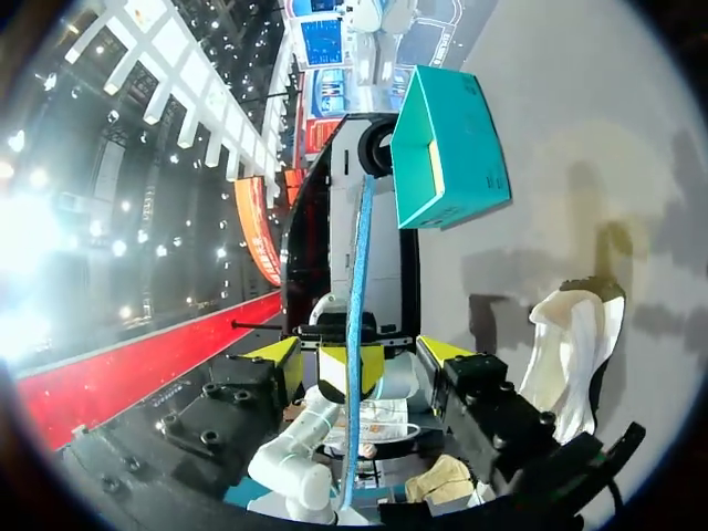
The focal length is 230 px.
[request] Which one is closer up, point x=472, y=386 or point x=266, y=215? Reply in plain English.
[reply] The nearer one is point x=472, y=386.
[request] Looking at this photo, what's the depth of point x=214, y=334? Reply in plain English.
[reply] 17.9 feet from the camera.
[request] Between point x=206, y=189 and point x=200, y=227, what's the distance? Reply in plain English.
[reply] About 3.6 feet apart.
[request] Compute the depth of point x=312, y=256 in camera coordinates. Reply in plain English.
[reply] The camera is 8.9 feet from point x=312, y=256.
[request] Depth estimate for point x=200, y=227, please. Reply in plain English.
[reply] The camera is 17.8 feet from point x=200, y=227.
